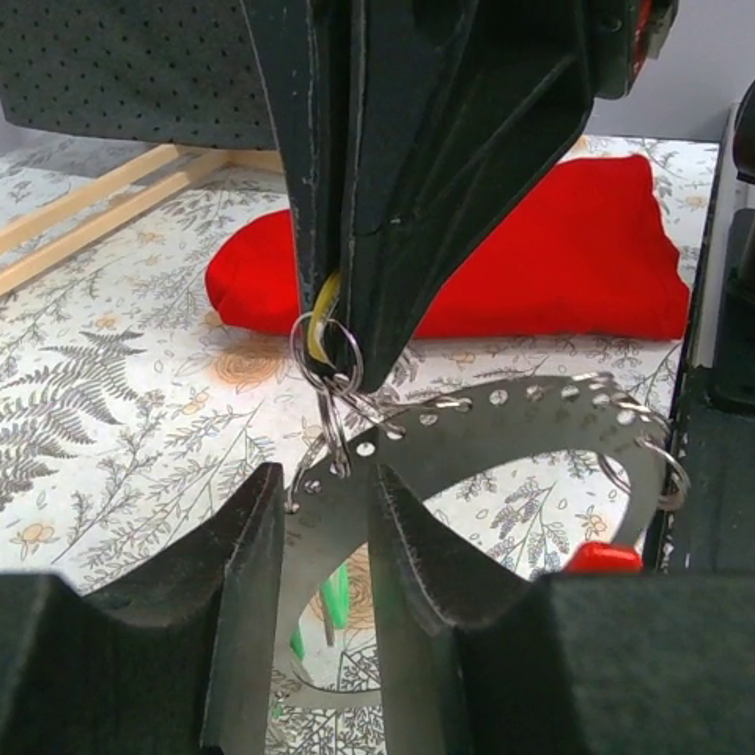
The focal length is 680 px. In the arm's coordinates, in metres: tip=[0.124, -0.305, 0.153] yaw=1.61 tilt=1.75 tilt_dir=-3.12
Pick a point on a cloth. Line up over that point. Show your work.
Cloth: at (568, 271)
Where the gripper would land: (340, 534)
Error right in the image ≈ 0.119 m
Error up in the image ≈ 0.227 m
Image right, in the arm's axes = (cos(yaw), sin(yaw)) = (cos(1.61), sin(1.61)) = (-0.039, 0.999)
Image up, in the arm's axes = (-sin(yaw), cos(yaw)) = (-0.999, -0.039)
Move = error right · image right + error up · image up = 0.119 · (-0.039, 0.999) + 0.227 · (-0.999, -0.039) = (-0.231, 0.110) m
Goal = tip + move = (0.124, -0.305) + (-0.231, 0.110) = (-0.107, -0.195) m
Distance to move = √((-0.231)² + 0.110²) = 0.256 m
Already lined up (within 0.02 m)? 0.256 ≥ 0.02, so no
